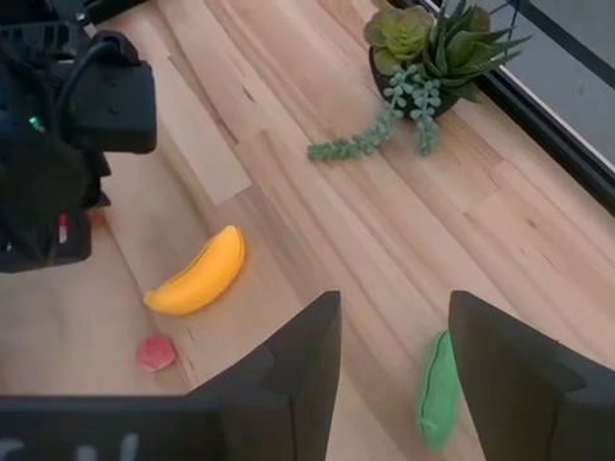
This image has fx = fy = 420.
**Question:** Ignoring the half of the frame that the leafy plant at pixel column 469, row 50 is missing from, which half remains to look at, left or right?
**Answer:** right

**Question:** To set a sponge in the opposite half of the image from the banana, should the robot put it in the right or left half?
**Answer:** right

**Question:** If someone blew on the banana from the side facing away from the middle of the photo, which way would it drift in the image, left or right?
**Answer:** right

**Question:** If the image were mistakenly rotated a full 360 degrees, which side of centre would the leafy plant land on, left or right?
**Answer:** right

